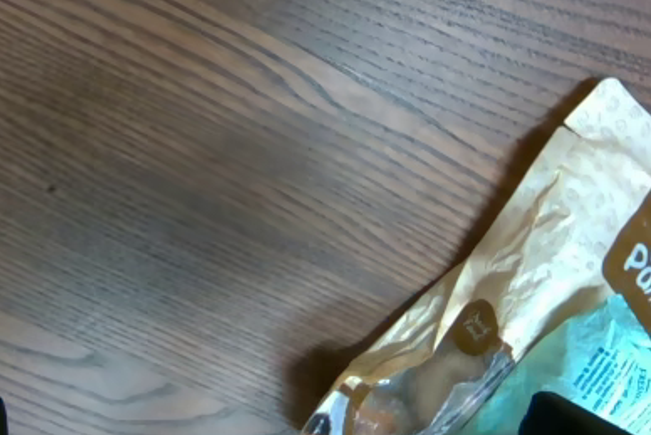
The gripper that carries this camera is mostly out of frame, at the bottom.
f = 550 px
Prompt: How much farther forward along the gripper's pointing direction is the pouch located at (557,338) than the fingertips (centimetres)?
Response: Close to 9.3 cm.

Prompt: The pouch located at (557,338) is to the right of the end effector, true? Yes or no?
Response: Yes.

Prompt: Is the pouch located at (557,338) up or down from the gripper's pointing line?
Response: The gripper should go down.

